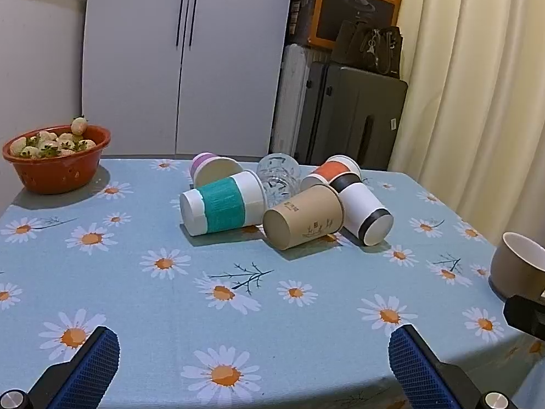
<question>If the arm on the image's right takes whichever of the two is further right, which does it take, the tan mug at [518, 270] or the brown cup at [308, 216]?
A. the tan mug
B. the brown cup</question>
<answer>A</answer>
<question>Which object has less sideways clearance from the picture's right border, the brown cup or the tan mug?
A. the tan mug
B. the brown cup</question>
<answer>A</answer>
